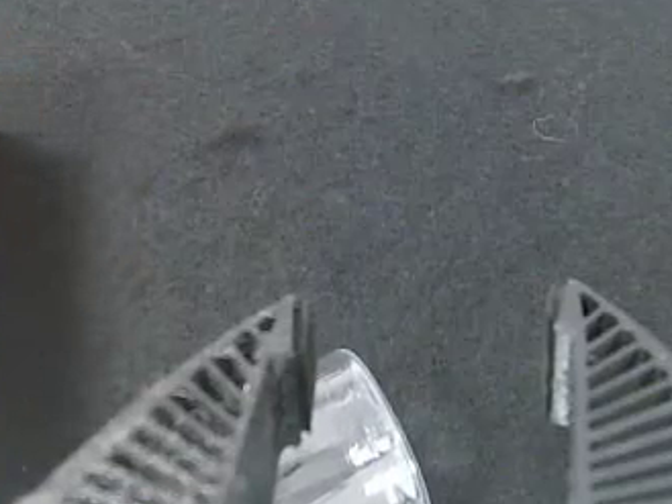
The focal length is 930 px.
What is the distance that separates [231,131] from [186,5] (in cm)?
6.5

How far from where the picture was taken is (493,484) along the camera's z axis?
23.9 cm

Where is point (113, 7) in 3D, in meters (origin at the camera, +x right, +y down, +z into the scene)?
(-0.083, -0.091, 0.343)

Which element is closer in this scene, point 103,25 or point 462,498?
point 462,498

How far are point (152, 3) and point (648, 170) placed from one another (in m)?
0.189

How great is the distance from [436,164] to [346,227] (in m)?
0.037

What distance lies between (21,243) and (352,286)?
0.338 ft

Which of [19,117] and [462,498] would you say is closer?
[462,498]

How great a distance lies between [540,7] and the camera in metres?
0.327

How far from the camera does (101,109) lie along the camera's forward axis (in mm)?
317

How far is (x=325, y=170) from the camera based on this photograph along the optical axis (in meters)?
0.296

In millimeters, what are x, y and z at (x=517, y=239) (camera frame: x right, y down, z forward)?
(55, -4, 277)

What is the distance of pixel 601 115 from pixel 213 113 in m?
0.129

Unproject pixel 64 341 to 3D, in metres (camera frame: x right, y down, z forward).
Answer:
(-0.077, 0.025, 0.273)

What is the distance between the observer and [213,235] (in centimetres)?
28.6

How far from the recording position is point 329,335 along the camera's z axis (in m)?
0.267

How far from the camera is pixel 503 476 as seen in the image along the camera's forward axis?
0.240 m

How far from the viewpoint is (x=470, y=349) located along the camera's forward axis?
0.259 m

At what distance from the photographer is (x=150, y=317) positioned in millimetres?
275

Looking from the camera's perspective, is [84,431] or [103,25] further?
[103,25]

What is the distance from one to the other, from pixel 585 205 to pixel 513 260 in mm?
30
